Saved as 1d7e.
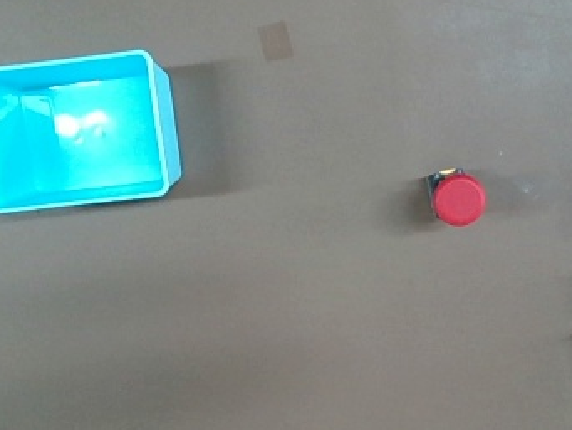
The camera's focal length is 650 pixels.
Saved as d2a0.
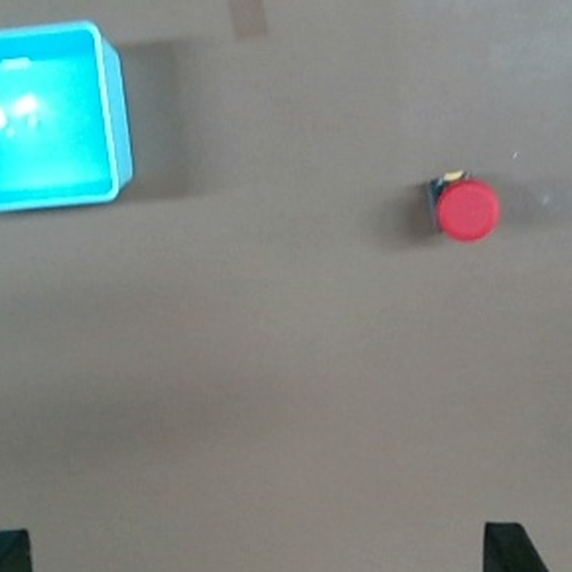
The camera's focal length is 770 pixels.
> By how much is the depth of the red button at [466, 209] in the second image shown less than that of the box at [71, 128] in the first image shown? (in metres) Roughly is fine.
0.08 m
